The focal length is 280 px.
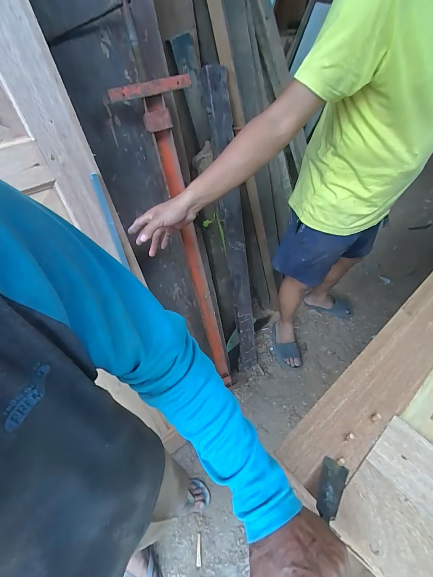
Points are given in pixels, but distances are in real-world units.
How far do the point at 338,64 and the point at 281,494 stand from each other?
29.80 inches

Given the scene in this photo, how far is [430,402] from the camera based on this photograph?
0.48m

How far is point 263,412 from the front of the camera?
129.0 cm

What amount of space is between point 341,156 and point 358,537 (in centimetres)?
81.1

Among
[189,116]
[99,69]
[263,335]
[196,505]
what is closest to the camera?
[99,69]

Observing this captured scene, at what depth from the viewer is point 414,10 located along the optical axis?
50.3 cm

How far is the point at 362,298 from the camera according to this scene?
166.8cm

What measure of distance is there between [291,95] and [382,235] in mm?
1868

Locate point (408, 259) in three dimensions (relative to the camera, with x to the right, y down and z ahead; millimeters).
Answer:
(1460, -219, 2151)

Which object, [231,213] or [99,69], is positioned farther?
[231,213]

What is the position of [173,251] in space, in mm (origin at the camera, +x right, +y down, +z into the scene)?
(-143, -123, 942)

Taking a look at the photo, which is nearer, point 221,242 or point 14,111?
point 14,111

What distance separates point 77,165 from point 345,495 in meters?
0.77

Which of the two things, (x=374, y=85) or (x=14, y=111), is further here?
(x=374, y=85)

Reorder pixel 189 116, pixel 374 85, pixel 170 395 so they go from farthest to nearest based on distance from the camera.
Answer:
pixel 189 116 → pixel 374 85 → pixel 170 395

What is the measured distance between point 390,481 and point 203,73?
111.7cm

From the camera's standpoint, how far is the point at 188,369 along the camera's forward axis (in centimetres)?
33.7

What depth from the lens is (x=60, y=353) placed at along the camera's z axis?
0.20 metres

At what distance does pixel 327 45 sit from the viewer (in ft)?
1.82

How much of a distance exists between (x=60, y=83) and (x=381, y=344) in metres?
0.81

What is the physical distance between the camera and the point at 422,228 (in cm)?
232.6

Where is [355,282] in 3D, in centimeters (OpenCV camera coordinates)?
(85.1, -3.8, 172.3)

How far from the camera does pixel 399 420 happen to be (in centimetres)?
45.6
